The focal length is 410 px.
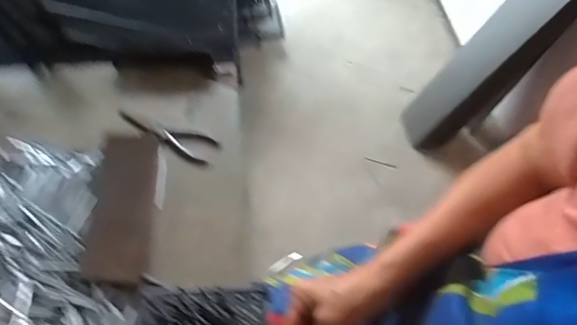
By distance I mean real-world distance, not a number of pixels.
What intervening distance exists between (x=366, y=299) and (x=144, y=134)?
18.77 inches

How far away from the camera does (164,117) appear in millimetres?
705

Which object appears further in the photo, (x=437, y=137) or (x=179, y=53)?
(x=437, y=137)

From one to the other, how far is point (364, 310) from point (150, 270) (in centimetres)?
31.4

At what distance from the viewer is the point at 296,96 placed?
1458 mm

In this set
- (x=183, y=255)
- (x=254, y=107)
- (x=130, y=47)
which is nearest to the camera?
(x=183, y=255)

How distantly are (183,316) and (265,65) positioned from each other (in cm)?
112.6

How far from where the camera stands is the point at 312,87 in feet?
4.855

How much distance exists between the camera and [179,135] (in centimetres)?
68.8

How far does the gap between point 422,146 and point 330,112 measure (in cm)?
35.4

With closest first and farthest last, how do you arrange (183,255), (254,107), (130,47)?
(183,255), (130,47), (254,107)

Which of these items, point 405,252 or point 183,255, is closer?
point 405,252

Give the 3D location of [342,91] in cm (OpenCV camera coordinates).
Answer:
(19.9, -26.2, 150.5)

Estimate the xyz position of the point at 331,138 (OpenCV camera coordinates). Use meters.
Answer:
(0.154, -0.085, 1.453)

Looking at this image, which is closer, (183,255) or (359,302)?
(359,302)

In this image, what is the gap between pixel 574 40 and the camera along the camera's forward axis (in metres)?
1.024

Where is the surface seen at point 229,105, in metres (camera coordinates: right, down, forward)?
(-0.108, -0.103, 0.742)

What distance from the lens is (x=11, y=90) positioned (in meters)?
0.735

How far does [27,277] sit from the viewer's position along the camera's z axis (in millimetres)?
530

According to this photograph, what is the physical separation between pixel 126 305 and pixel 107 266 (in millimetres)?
57

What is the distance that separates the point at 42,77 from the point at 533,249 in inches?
31.88

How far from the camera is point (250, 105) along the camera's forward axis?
1.396 meters

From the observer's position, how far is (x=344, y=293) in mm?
394
